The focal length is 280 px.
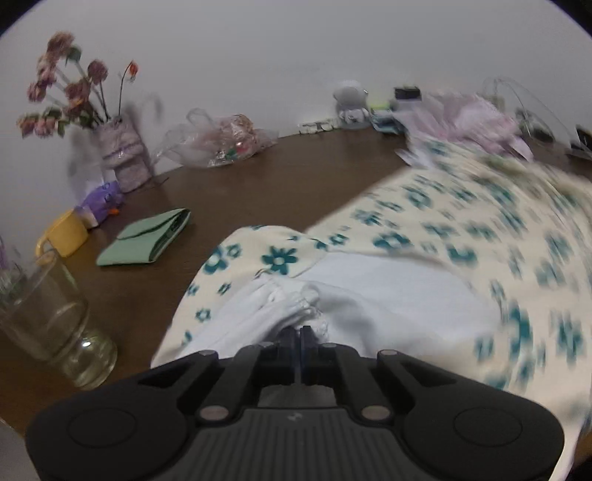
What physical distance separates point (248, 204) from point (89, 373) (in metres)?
0.307

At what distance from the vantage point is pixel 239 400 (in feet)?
0.214

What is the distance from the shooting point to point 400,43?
0.518 metres

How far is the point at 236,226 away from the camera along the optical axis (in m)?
0.350

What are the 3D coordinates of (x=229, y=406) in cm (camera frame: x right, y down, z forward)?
(-1.7, 3.5, 6.2)

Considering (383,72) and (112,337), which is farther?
(383,72)

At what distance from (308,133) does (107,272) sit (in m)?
0.585

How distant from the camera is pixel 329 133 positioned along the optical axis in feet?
2.078

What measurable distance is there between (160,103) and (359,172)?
2.192 ft

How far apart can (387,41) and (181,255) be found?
0.724 m

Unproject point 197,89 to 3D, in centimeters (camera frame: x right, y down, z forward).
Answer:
(-29.0, -50.8, 63.1)

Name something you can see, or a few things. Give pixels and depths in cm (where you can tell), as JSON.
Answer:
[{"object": "brown table", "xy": [281, 185], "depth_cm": 42.5}, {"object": "yellow cup", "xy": [65, 233], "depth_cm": 45.2}, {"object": "glass jar", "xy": [56, 326]}, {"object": "gathered white hem", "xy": [296, 307]}, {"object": "plastic bag", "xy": [218, 137], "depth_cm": 56.8}, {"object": "green wallet", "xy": [148, 241], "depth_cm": 34.3}]

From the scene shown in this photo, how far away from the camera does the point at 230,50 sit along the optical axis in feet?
1.837

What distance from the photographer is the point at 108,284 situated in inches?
12.57

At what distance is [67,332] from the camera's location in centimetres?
16.9

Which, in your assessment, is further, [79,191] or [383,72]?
[79,191]

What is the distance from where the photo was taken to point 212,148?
1.907 ft
